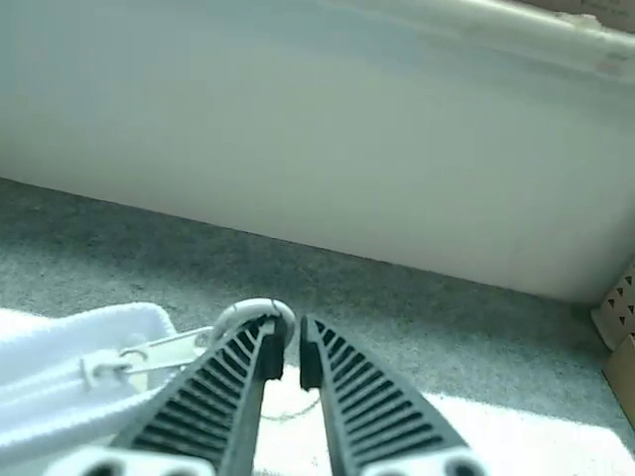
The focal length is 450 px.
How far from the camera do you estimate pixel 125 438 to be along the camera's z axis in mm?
79

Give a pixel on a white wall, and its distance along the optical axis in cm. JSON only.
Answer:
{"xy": [317, 129], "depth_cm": 42.3}

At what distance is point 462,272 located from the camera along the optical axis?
18.79 inches

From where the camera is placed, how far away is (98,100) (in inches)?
16.12

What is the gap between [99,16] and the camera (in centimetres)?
36.4

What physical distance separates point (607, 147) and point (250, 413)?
42.9cm

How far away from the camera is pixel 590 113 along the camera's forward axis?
390 mm

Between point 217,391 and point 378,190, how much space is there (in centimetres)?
38.0

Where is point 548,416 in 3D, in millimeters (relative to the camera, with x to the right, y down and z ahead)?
(173, 141, 355)

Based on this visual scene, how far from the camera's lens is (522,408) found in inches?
14.03

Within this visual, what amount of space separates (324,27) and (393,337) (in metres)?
0.265

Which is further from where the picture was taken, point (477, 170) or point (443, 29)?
point (477, 170)

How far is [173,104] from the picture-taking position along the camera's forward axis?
16.14 inches

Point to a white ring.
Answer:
(255, 308)

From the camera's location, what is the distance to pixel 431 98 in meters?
0.399

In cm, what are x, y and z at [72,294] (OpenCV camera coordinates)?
(-20.1, 4.3, 35.2)

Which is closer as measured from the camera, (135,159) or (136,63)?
(136,63)

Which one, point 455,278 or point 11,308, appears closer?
point 11,308

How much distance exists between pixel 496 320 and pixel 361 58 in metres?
0.271
